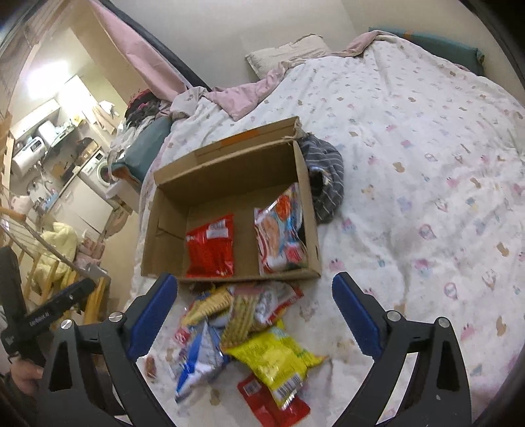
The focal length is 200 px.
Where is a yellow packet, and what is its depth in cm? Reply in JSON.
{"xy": [278, 361], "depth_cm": 17.0}
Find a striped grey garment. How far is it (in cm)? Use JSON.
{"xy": [323, 160], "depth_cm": 33.1}
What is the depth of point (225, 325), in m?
0.208
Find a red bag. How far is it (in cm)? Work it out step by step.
Position in the image: (210, 243)
Endpoints: (187, 245), (232, 245)
Size in the image = 232 − 187 = 45 px
Actual size ≈ 8.1 cm
Depth = focal length × actual size / size in the image = 200 × 8.1 / 45 = 36.0 cm
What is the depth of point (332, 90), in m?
0.556
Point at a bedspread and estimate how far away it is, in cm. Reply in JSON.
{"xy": [425, 230], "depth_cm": 20.8}
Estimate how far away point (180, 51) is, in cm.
110.0
